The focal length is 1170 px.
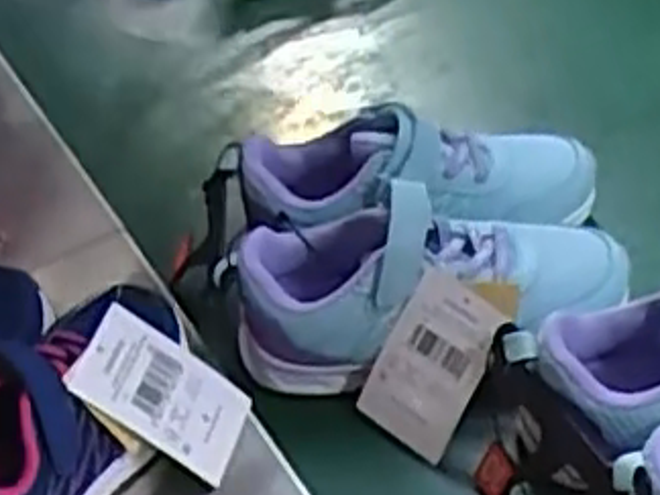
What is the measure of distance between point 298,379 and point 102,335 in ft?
0.33

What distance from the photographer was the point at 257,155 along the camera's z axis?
2.057ft

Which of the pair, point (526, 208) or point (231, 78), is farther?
point (231, 78)

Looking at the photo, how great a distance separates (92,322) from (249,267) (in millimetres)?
82

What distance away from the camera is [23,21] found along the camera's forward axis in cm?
78.1

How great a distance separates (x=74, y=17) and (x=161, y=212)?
19.1 centimetres

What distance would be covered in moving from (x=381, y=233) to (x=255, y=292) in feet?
0.21

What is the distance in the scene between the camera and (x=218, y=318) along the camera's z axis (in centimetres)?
58.6

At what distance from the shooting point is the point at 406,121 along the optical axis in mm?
561

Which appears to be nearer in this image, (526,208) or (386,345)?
(386,345)

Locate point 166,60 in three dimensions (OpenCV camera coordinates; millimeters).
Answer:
(-104, -119, 761)

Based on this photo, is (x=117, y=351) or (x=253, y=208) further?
(x=253, y=208)

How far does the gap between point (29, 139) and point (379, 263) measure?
0.30m

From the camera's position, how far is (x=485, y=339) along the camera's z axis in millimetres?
515

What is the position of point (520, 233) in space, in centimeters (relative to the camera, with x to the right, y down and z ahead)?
(9.1, -0.7, 55.9)

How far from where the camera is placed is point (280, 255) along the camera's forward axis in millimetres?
563

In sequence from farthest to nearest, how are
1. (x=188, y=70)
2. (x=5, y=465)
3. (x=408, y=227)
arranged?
(x=188, y=70)
(x=408, y=227)
(x=5, y=465)

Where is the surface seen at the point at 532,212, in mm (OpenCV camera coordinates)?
(104, -18, 595)

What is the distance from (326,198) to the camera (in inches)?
22.68

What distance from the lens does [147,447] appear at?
1.651 ft

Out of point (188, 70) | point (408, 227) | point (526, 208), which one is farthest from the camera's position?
point (188, 70)

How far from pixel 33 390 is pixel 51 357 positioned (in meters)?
0.03

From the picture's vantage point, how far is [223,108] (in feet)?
2.51
